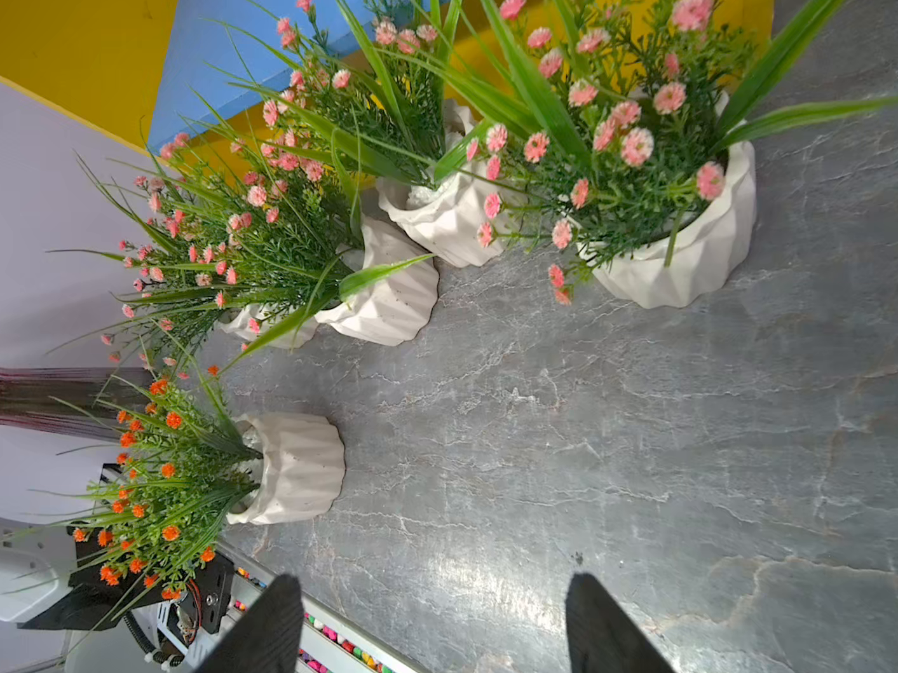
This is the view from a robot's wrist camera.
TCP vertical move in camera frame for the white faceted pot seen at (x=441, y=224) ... up
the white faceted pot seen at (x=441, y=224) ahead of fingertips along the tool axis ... 236 mm
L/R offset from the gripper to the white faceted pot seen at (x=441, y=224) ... right by 5 mm
